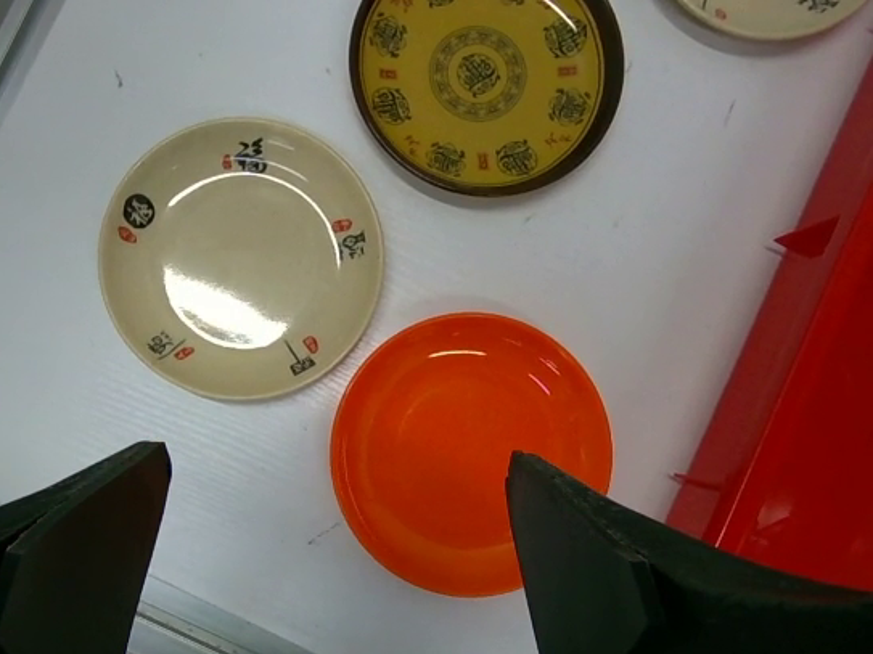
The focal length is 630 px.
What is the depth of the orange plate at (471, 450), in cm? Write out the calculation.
Actual size: about 15.0 cm
Opposite edges: (369, 555), (559, 344)
Size in the image = sqrt((559 - 369)^2 + (555 - 344)^2) = 284 px
Distance from the camera = focal length * actual size / size in the image = 630 * 15.0 / 284 = 33.3 cm
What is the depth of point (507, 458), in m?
0.34
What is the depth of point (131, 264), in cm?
34.0
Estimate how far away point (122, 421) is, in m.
0.35
